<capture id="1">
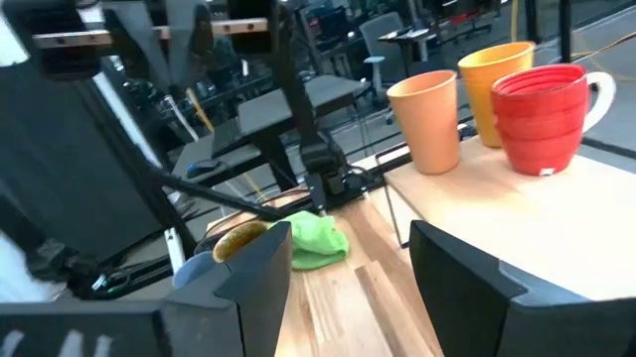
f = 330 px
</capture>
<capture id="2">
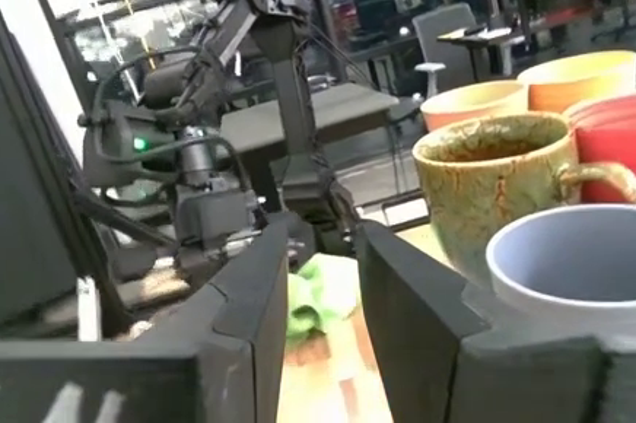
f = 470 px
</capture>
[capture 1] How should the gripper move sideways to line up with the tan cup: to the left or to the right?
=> Right.
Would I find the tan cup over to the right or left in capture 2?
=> Right.
